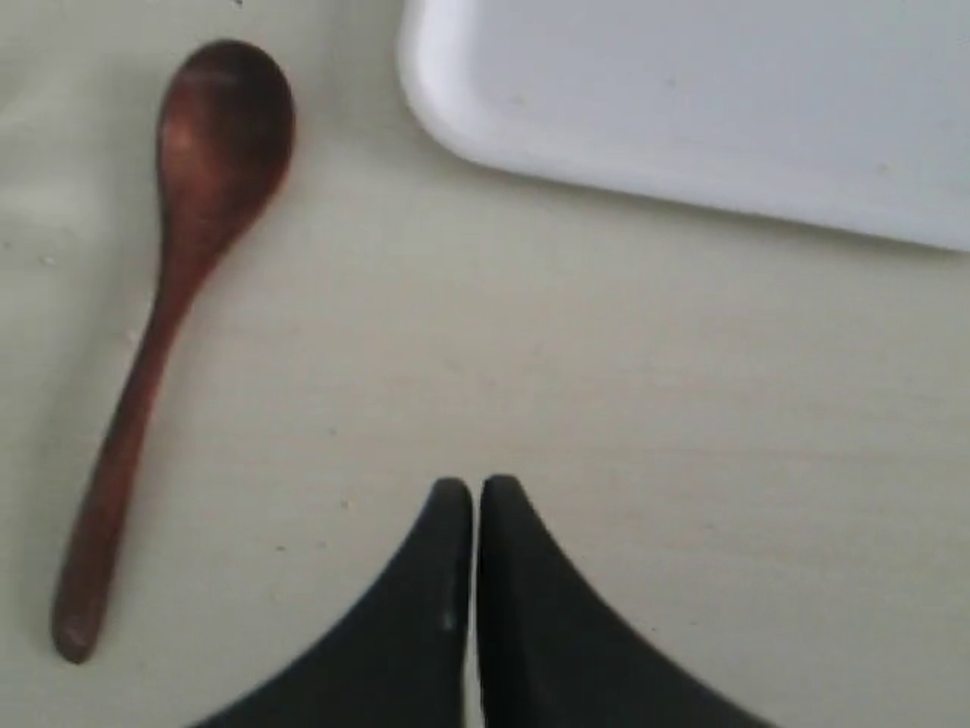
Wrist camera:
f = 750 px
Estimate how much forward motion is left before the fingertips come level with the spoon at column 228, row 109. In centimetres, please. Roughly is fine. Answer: That'd be 13 centimetres.
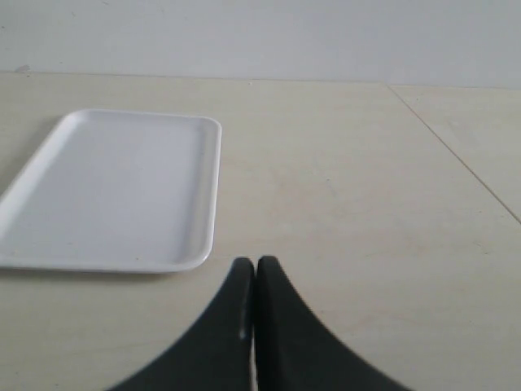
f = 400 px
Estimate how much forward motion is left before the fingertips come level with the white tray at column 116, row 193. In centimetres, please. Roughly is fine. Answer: That'd be 28 centimetres.
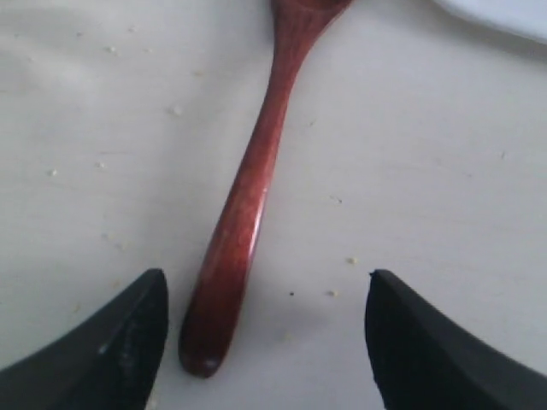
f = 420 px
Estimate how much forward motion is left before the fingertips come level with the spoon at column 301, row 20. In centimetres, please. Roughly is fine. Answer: That'd be 8 centimetres.
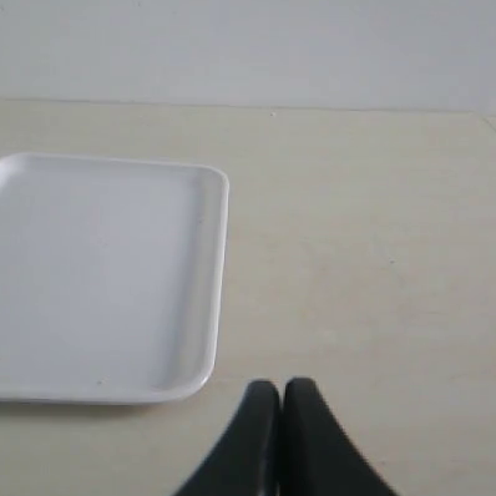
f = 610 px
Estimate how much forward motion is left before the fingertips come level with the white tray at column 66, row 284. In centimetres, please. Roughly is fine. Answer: That'd be 28 centimetres.
